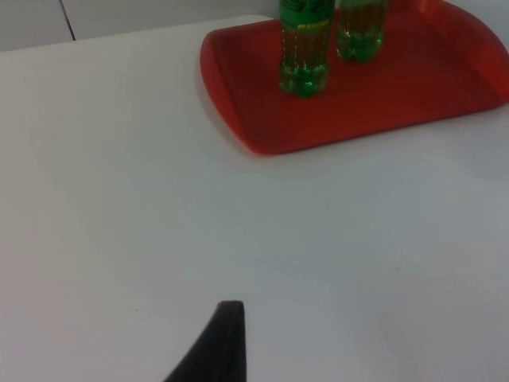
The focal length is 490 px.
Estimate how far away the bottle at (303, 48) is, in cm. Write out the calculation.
Actual size ≈ 5.2 cm
Edges: (282, 48), (327, 48)
Apparent size = 327 − 282 = 45 px
Depth = focal length × actual size / apparent size = 490 × 5.2 / 45 = 56.6 cm
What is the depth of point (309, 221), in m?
0.494
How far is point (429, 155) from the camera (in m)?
0.553
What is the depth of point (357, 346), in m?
0.410
